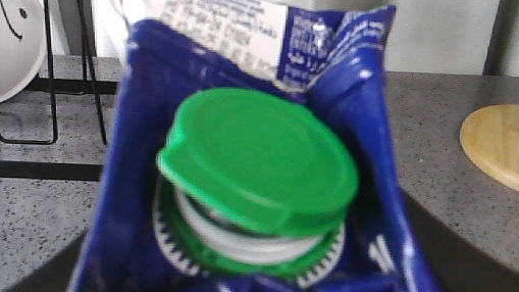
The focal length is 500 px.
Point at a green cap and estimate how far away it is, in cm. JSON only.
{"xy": [245, 151], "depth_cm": 7.5}
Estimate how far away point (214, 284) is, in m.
0.07
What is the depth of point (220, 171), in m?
0.07
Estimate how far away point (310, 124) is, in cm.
8.6
